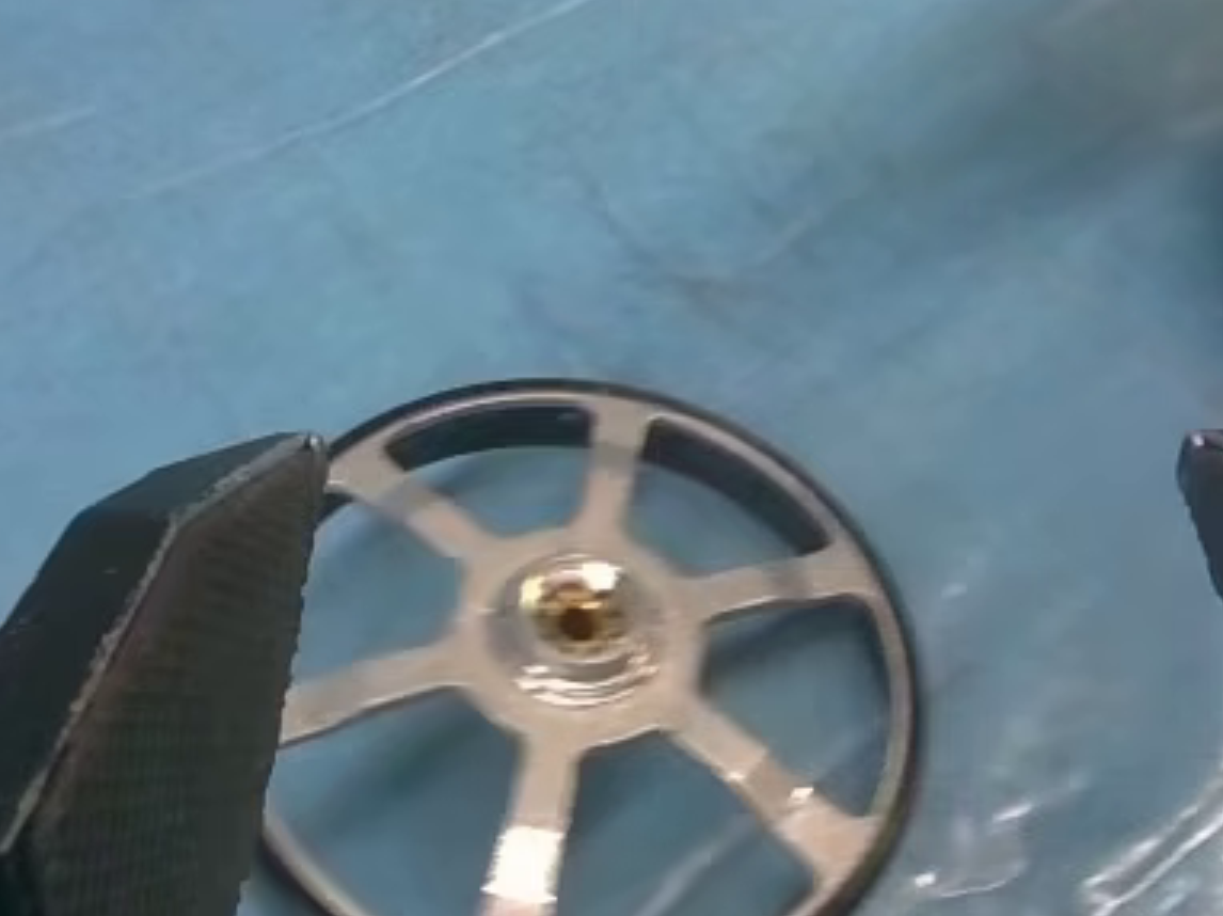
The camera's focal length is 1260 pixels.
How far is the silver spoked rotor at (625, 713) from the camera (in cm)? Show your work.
Actual size ≈ 6.8 cm
Opposite edges: (361, 663), (915, 769)
Size in pixels = √((915 - 361)² + (769 - 663)²) = 564 px
Depth = focal length · actual size / size in pixels = 1260 · 6.8 / 564 = 15.2 cm
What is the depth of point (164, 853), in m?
0.069
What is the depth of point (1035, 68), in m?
0.222
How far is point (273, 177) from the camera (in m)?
0.230
